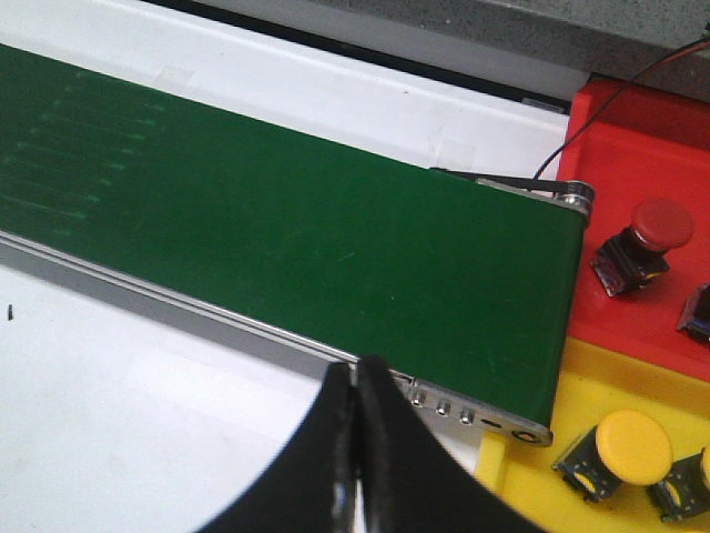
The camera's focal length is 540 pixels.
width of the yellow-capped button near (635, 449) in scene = 0.04 meters.
